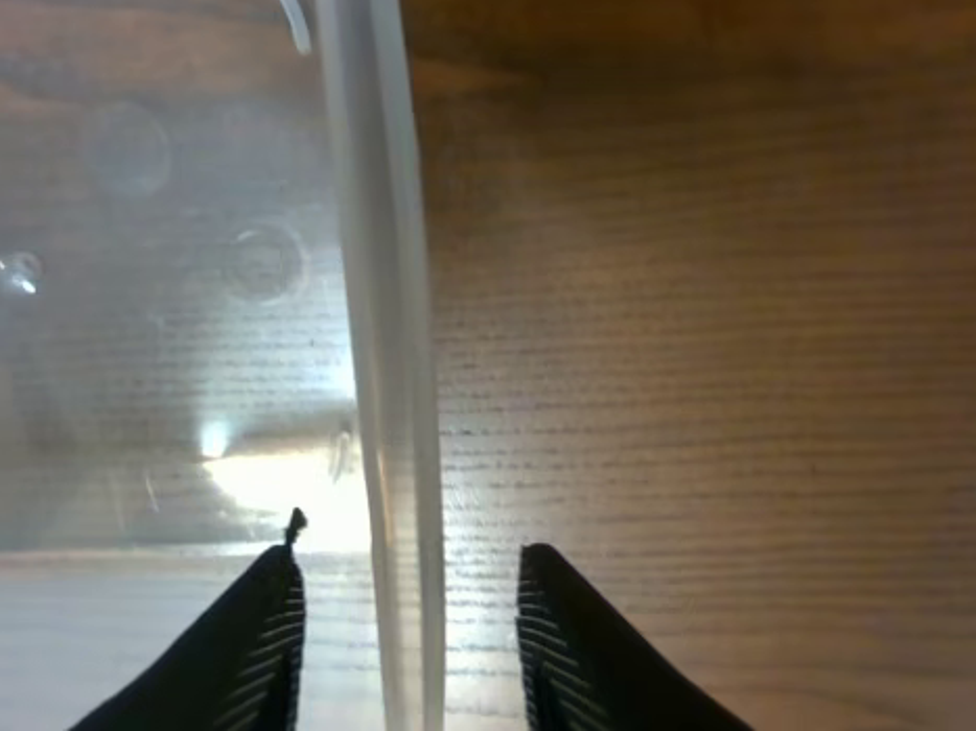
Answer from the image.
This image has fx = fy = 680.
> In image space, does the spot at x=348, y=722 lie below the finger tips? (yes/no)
yes
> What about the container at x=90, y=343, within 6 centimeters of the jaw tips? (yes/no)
no
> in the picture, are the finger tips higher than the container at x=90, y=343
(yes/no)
no
